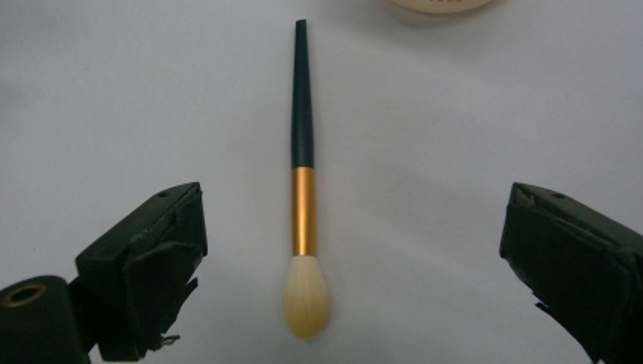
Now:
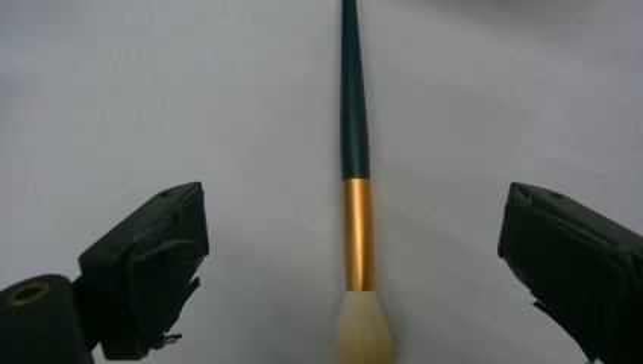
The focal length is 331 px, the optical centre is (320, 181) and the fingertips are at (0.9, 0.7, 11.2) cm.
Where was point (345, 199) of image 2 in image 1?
[292, 184]
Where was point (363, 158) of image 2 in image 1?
[308, 151]
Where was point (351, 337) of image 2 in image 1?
[294, 293]
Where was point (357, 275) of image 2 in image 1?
[300, 242]
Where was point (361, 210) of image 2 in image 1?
[305, 191]
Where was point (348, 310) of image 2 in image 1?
[293, 271]
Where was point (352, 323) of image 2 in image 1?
[296, 282]
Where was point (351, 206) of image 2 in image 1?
[297, 189]
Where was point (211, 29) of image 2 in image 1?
[191, 53]
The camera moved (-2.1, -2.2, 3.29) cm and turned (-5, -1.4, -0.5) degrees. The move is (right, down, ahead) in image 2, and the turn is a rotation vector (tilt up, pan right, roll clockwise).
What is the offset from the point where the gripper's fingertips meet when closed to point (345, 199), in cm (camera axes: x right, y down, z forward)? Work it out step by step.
In image 1: (292, 184)
Lens distortion: small
Without the rotation = (292, 184) rotated by (5, 1.4, 0.5) degrees = (300, 155)
Parallax in x = 300 - 345 = -45 px
Pixels from centre = 300 - 320 = -20 px
Depth = (focal length * move right - pixels from centre * move ahead) / parallax = (331 * (-2.1) - (-20) * 3.29) / (-45) = (-695.1 - (-65.8)) / (-45) = -629.3 / (-45) = 14.0 cm
Right of the camera = (x - centre x) * depth / focal length = (345 - 320) * 14.0 / 331 = 1.1 cm
Down from the camera = (y - centre y) * depth / focal length = (199 - 181) * 14.0 / 331 = 0.8 cm
From the fingertips = (right, down, depth) - fingertips = (1.1, 0.8, 14.0) - (0.9, 0.7, 11.2) = (0.2, 0.1, 2.8) cm
Between the fingers? no
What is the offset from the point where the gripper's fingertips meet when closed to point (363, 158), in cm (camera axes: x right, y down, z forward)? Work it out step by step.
In image 1: (308, 151)
Lens distortion: small
Without the rotation = (308, 151) rotated by (5, 1.4, 0.5) degrees = (316, 122)
Parallax in x = 316 - 363 = -47 px
Pixels from centre = 316 - 320 = -4 px
Depth = (focal length * move right - pixels from centre * move ahead) / parallax = (331 * (-2.1) - (-4) * 3.29) / (-47) = (-695.1 - (-13.16)) / (-47) = -681.94 / (-47) = 14.5 cm
Right of the camera = (x - centre x) * depth / focal length = (363 - 320) * 14.5 / 331 = 1.9 cm
Down from the camera = (y - centre y) * depth / focal length = (158 - 181) * 14.5 / 331 = -1.0 cm
From the fingertips = (right, down, depth) - fingertips = (1.9, -1.0, 14.5) - (0.9, 0.7, 11.2) = (1.0, -1.7, 3.3) cm
Between the fingers? no
